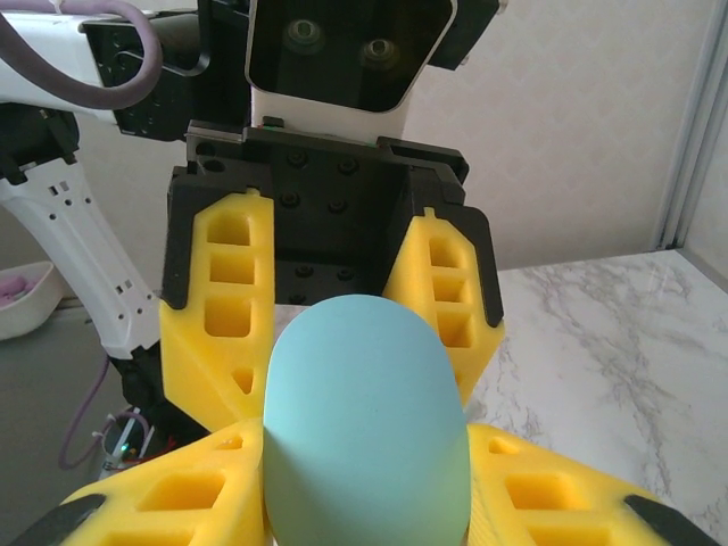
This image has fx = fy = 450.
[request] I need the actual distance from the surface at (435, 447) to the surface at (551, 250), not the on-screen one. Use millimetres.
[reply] Just about 802 millimetres.
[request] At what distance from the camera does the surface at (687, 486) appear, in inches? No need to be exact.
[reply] The camera is 17 inches from the surface at (687, 486).
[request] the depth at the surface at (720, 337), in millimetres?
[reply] That's 567 millimetres.
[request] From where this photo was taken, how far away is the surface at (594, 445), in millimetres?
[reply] The depth is 467 millimetres.
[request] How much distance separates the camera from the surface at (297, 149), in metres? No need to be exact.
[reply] Looks like 0.13 metres.
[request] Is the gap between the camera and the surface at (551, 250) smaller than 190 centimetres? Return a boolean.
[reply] true
